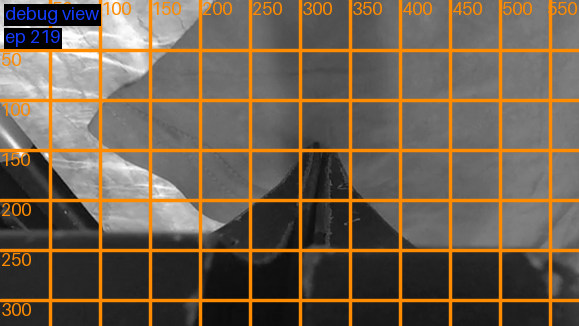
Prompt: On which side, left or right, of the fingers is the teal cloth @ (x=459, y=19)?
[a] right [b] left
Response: [a] right

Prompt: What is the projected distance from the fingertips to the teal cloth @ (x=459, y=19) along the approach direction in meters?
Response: 0.019 m

